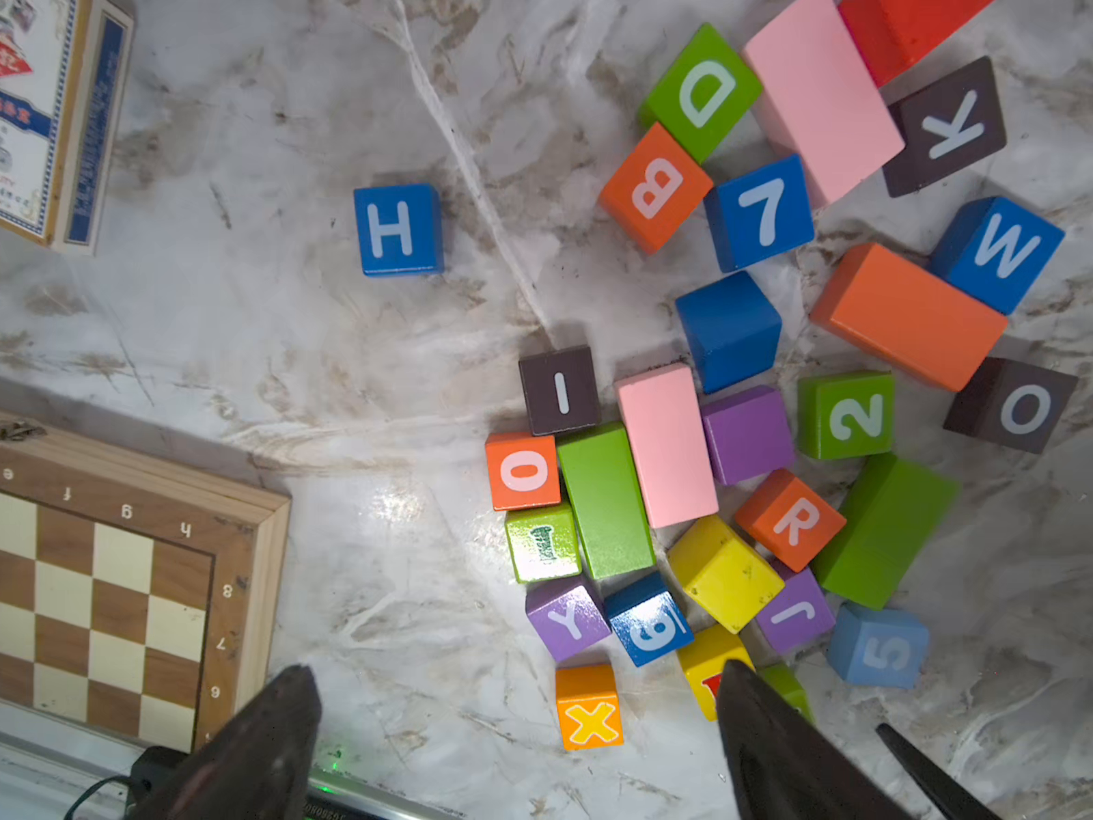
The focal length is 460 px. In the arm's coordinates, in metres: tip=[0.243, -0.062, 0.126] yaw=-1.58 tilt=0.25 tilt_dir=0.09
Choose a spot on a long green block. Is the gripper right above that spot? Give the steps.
Long green block: at (596, 462)
Spot straight below the gripper: (524, 499)
Gap right in the image ≈ 0.030 m
Gap up in the image ≈ 0.015 m
Image right, in the arm's axes = (cos(yaw), sin(yaw)) = (cos(-1.58), sin(-1.58)) = (-0.009, -1.000)
Image up, in the arm's axes = (-sin(yaw), cos(yaw)) = (1.000, -0.009)
Move = gap right × image right + gap up × image up = 0.030 × (-0.009, -1.000) + 0.015 × (1.000, -0.009) = (0.015, -0.030) m
Goal = tip + move = (0.243, -0.062) + (0.015, -0.030) = (0.258, -0.092) m
Length of the move = √(0.015² + (-0.030)²) = 0.034 m
Lined up (within 0.02 m)? 0.034 ≥ 0.02, so no
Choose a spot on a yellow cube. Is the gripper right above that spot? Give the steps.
Yellow cube: at (724, 573)
Spot straight below the gripper: (524, 499)
Gap right in the image ≈ 0.079 m
Gap up in the image ≈ -0.023 m
Image right, in the arm's axes = (cos(yaw), sin(yaw)) = (cos(-1.58), sin(-1.58)) = (-0.009, -1.000)
Image up, in the arm's axes = (-sin(yaw), cos(yaw)) = (1.000, -0.009)
Move = gap right × image right + gap up × image up = 0.079 × (-0.009, -1.000) + (-0.023) × (1.000, -0.009) = (-0.024, -0.079) m
Goal = tip + move = (0.243, -0.062) + (-0.024, -0.079) = (0.219, -0.141) m
Length of the move = √((-0.024)² + (-0.079)²) = 0.083 m
Lined up (within 0.02 m)? 0.083 ≥ 0.02, so no
